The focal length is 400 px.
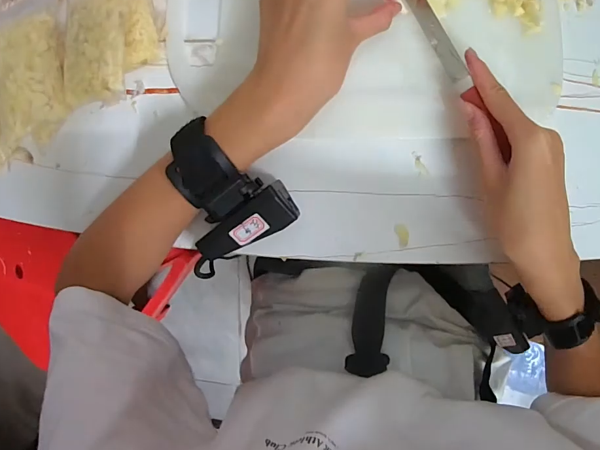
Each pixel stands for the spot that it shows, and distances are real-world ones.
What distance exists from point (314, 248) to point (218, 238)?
76mm

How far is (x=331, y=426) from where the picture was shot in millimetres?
248

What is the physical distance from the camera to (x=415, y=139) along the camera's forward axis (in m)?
0.277

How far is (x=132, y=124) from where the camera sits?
0.292m

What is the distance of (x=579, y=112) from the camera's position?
10.44 inches

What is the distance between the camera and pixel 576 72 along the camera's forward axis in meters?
0.258

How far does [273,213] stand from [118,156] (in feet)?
0.469

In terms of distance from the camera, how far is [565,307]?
0.738ft

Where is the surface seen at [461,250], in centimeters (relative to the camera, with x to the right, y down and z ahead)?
(12.4, 2.2, 29.5)

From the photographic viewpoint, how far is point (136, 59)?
269 millimetres

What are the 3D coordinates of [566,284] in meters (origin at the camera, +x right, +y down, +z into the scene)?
(0.171, 0.046, 0.220)

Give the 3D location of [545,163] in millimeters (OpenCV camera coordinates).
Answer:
(143, -32, 202)

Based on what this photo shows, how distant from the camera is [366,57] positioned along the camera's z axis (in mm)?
268

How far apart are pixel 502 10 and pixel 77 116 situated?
1.170ft

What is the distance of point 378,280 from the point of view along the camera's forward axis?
0.375 metres

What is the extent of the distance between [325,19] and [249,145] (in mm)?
85
